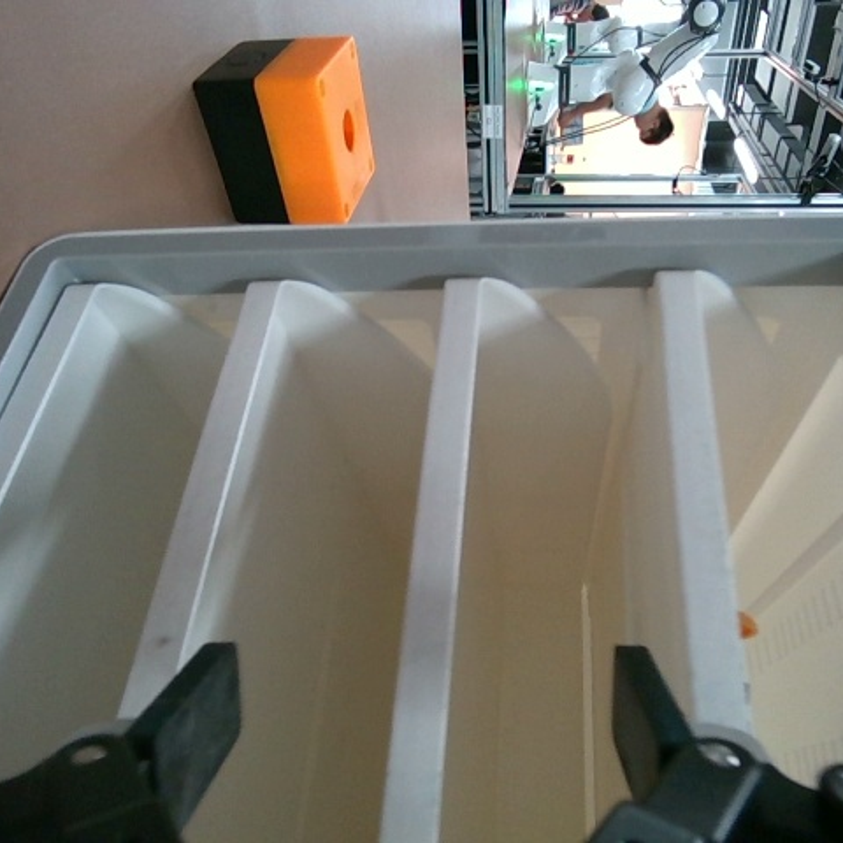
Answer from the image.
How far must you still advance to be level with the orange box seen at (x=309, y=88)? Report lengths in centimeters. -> 18
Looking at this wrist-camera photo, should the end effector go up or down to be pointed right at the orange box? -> up
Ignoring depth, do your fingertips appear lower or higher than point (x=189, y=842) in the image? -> higher
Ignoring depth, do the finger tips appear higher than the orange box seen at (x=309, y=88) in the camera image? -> no
